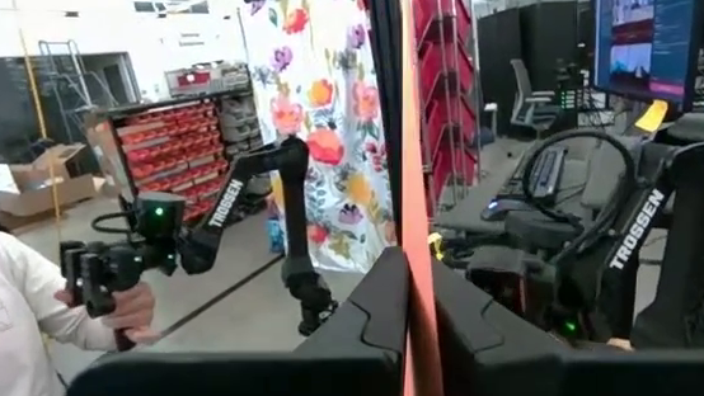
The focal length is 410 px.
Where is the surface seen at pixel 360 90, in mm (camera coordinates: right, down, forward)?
(48, -588, 2258)

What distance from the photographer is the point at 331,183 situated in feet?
8.394

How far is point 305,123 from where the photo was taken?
2.501 m

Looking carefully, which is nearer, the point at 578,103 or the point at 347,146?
the point at 347,146

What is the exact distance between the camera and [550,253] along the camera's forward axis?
14.72 inches

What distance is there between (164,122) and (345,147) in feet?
6.146

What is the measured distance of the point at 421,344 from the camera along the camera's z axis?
8.3 cm

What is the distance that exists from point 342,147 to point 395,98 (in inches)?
73.40

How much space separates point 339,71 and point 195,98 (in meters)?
1.855

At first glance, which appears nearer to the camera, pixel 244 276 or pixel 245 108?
pixel 244 276

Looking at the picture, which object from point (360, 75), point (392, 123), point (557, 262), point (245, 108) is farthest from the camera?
point (245, 108)

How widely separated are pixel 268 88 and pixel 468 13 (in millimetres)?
1439

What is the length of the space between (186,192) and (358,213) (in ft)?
5.987

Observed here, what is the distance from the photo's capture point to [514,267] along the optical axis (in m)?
0.332

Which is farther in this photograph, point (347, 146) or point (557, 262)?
point (347, 146)

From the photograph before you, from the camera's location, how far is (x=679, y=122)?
0.436m

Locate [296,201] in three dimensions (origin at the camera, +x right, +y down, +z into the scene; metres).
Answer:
(-0.102, 0.006, 0.774)

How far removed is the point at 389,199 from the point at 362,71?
0.738 m

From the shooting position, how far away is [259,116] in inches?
104.48

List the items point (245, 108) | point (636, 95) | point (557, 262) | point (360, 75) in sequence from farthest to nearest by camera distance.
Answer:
point (245, 108)
point (360, 75)
point (636, 95)
point (557, 262)

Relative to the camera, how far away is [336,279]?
266.6 cm

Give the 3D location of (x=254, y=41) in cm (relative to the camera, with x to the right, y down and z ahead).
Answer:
(-58.1, -94.5, 249.7)

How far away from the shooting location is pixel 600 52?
1333mm
